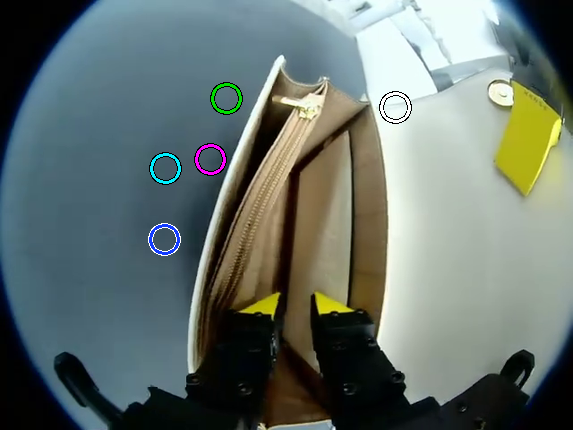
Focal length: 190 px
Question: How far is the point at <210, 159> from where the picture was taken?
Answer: 15.9cm.

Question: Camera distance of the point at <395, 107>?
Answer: 32.7cm.

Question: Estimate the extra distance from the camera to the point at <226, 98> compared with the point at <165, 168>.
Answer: 3.0cm.

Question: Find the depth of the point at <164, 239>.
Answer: 13.4cm.

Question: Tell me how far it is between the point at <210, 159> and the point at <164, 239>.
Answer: 8.4cm.

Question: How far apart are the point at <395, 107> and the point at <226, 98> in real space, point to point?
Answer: 36.2cm.

